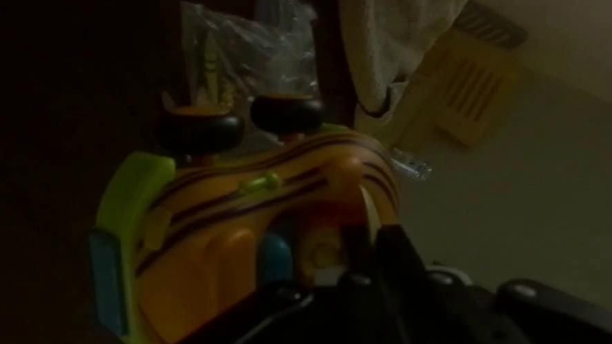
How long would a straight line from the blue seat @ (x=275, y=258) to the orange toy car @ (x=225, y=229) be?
1.7 cm
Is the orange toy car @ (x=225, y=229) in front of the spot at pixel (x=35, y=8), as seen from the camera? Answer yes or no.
yes
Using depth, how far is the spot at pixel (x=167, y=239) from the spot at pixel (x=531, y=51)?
162.9 cm
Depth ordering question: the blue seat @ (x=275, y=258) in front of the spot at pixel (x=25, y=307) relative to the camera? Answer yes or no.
yes
